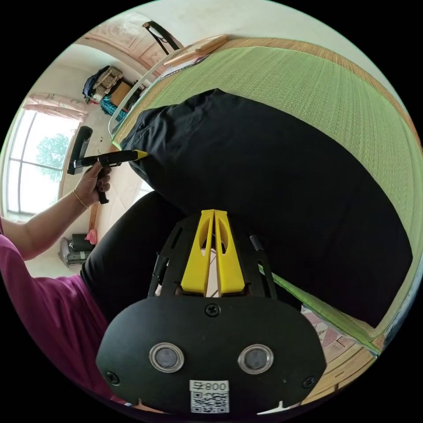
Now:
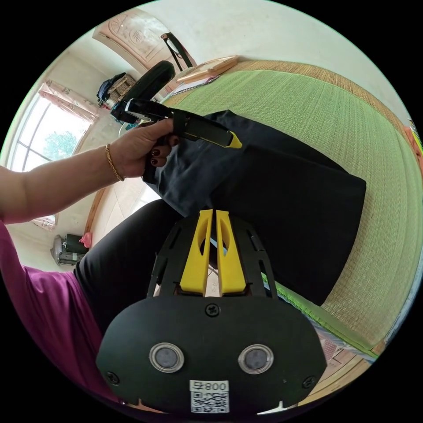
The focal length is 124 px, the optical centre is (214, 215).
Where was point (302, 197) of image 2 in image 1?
[305, 183]
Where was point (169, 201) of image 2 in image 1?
[162, 192]
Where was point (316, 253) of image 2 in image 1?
[319, 245]
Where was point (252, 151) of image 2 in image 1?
[247, 131]
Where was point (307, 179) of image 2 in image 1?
[310, 162]
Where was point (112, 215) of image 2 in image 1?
[113, 208]
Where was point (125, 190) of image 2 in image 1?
[123, 182]
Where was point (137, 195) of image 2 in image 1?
[135, 186]
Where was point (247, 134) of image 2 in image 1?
[238, 111]
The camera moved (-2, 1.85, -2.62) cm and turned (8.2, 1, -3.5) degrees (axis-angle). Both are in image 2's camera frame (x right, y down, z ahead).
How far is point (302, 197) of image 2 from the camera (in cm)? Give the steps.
In image 1: (305, 183)
Lens distortion: too large to triangulate
Estimated depth ≈ 25.6 cm
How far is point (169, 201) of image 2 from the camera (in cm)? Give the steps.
In image 1: (162, 192)
Lens distortion: small
Without the rotation = (162, 192) rotated by (-8.2, -1, 3.5) degrees = (161, 207)
Parallax in x = 161 - 169 = -8 px, too small to triangulate
Estimated depth ≈ 41.4 cm
